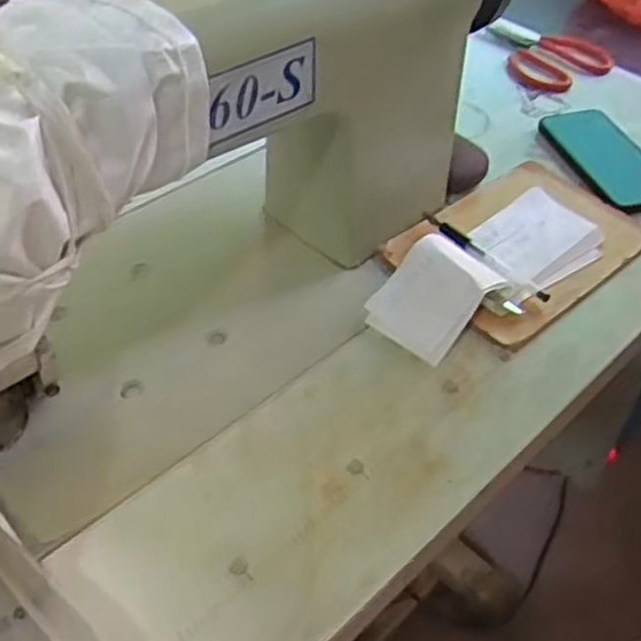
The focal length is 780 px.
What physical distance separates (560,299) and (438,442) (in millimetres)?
175

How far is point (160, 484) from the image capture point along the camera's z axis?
1.626 feet

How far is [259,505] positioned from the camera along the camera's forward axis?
1.604ft

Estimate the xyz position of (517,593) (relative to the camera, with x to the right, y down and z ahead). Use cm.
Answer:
(30.9, 42.8, 121.8)

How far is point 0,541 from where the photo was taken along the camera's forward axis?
450mm

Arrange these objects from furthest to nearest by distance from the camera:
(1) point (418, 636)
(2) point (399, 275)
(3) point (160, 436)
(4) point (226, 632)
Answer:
(1) point (418, 636) > (2) point (399, 275) > (3) point (160, 436) > (4) point (226, 632)

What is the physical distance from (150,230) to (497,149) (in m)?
0.353

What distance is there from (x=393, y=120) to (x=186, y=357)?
0.274 metres

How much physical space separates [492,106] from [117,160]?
529 mm

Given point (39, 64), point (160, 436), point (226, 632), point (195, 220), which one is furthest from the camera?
point (195, 220)

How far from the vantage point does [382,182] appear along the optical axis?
713mm

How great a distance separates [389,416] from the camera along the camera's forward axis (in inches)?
21.55

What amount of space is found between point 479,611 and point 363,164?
2.563 feet

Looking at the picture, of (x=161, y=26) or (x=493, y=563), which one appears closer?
(x=161, y=26)

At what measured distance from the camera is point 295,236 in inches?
26.04

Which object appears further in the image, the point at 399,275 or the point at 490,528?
the point at 490,528

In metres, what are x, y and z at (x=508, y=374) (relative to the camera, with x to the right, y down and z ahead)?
(0.139, 0.040, 0.573)

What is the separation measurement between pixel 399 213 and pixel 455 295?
0.561 feet

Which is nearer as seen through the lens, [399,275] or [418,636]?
[399,275]

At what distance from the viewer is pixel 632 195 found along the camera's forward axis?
705 millimetres

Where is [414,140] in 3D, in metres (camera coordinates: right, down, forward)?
(0.081, -0.156, 0.672)

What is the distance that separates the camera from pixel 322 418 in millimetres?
542

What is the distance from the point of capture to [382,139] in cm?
69.0
